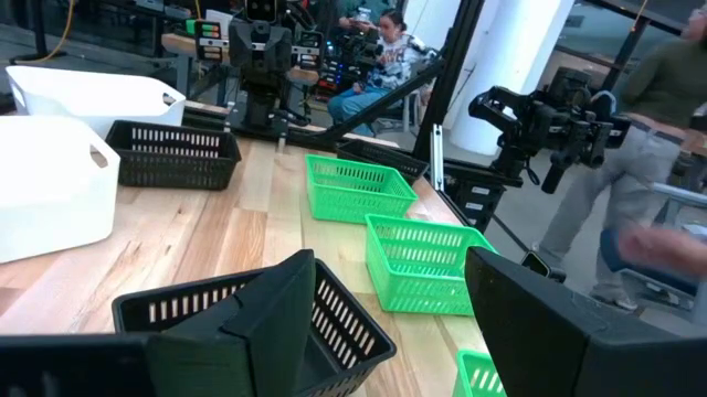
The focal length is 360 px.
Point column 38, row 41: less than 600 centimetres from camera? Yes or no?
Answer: yes
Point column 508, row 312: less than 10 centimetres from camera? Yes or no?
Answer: yes
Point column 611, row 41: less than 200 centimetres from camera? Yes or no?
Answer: no
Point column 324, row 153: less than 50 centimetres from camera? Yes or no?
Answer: no
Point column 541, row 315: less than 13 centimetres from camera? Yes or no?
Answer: yes
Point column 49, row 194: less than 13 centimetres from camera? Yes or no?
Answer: no
